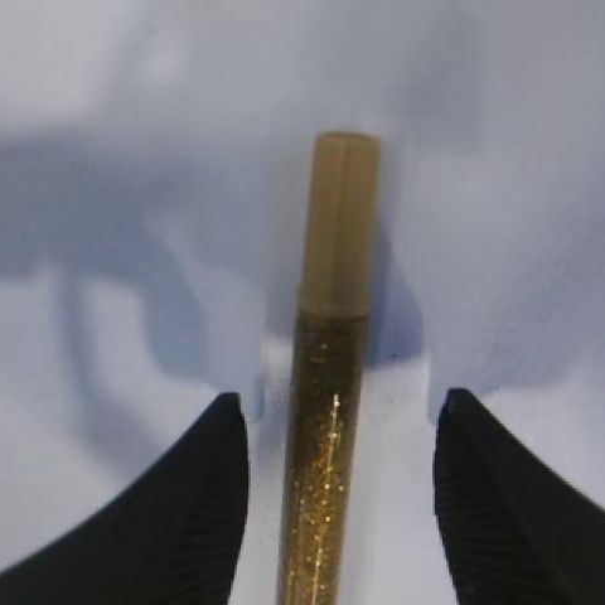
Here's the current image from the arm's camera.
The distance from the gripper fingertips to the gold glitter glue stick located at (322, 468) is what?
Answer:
0.5 inches.
